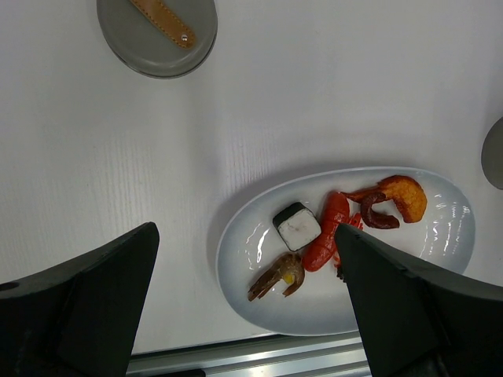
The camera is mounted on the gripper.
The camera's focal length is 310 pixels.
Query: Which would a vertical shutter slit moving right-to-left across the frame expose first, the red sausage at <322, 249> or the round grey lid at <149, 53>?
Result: the red sausage
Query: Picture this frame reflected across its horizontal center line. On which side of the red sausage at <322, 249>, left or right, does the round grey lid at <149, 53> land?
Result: left
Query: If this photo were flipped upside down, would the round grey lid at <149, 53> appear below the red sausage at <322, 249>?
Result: yes
